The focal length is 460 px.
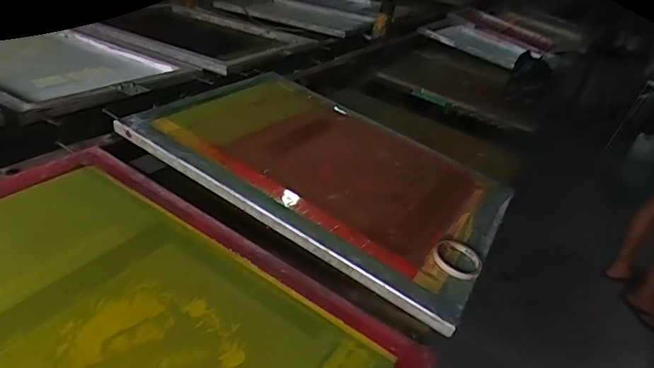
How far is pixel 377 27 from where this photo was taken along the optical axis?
8.047 feet

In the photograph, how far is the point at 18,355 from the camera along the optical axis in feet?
1.65

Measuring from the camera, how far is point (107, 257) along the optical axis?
24.80 inches

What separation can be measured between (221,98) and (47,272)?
642 millimetres

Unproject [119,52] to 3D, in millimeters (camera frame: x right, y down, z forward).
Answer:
(-655, -416, 1449)

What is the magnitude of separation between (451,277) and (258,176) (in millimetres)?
407

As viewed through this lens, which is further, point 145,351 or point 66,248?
point 66,248

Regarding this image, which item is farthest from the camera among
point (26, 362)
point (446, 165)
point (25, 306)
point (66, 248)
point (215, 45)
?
point (215, 45)

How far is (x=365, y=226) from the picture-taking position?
897 millimetres

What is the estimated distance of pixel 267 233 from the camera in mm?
828

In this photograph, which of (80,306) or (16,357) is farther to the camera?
(80,306)

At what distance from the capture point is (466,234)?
3.082 feet

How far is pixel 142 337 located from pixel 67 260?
0.509 feet

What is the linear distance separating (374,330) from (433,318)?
11.9cm

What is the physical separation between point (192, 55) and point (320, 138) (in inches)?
27.53

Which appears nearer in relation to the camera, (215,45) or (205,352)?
(205,352)

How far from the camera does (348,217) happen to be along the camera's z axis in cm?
90.4

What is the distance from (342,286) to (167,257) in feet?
0.97

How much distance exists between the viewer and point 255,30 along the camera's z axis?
202.3 cm

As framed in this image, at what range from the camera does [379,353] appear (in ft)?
2.03

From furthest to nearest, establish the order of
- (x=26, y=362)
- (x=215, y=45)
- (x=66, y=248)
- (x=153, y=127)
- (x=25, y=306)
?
(x=215, y=45) > (x=153, y=127) > (x=66, y=248) > (x=25, y=306) > (x=26, y=362)

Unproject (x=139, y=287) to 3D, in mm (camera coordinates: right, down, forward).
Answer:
(-251, 139, 613)

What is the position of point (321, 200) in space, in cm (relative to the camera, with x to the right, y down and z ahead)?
(-1.1, 3.3, 92.2)
